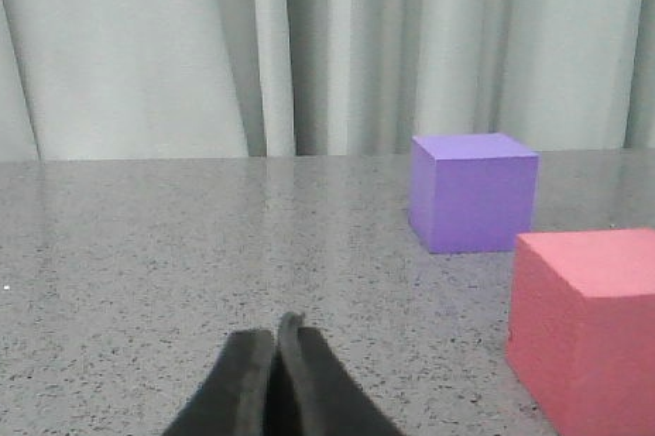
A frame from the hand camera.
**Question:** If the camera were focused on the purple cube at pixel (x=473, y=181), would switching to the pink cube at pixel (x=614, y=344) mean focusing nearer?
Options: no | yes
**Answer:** yes

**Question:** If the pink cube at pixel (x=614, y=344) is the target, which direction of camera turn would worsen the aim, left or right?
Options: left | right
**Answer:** left

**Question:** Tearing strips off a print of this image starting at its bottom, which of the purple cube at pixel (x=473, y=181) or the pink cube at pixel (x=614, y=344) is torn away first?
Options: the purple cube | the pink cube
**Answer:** the pink cube

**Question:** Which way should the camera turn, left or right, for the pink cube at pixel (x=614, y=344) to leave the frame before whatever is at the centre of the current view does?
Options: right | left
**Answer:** left

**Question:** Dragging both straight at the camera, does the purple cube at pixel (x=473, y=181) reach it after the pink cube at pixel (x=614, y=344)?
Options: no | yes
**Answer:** yes

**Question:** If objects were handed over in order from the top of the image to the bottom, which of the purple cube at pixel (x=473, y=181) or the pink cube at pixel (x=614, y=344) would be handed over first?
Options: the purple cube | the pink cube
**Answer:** the purple cube

